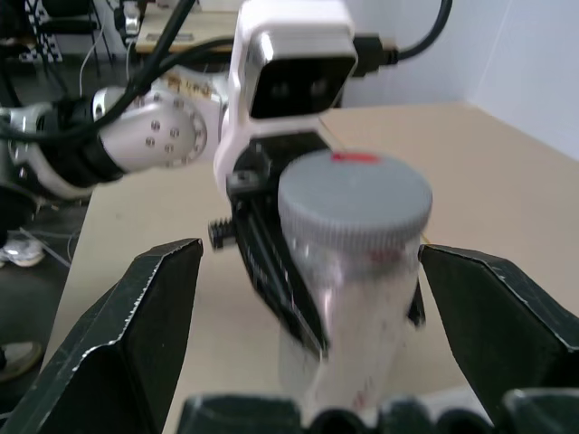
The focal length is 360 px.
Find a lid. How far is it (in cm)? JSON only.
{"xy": [342, 201], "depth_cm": 10.4}
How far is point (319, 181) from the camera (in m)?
0.11
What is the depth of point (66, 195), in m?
0.25
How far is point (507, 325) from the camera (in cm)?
6.9
